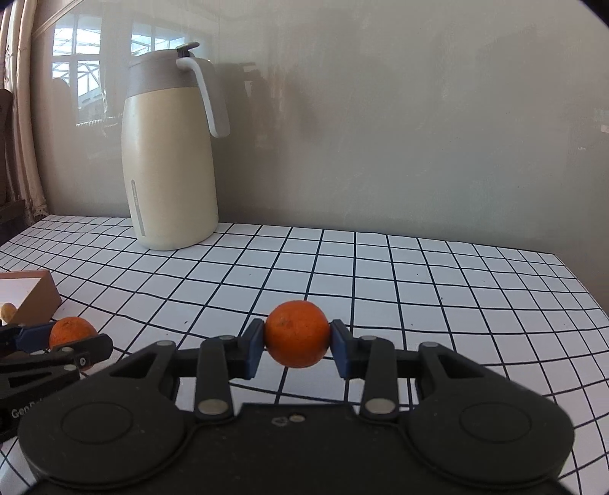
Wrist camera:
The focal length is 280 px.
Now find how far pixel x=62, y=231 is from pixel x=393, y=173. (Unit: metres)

Approximately 0.631 metres.

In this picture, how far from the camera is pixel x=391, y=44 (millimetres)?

Approximately 299 millimetres.

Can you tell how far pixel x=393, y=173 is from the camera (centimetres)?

Approximately 39.1 centimetres.

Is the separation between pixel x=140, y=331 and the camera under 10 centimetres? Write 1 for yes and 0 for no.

0

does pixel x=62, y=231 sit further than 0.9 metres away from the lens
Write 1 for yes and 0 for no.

0

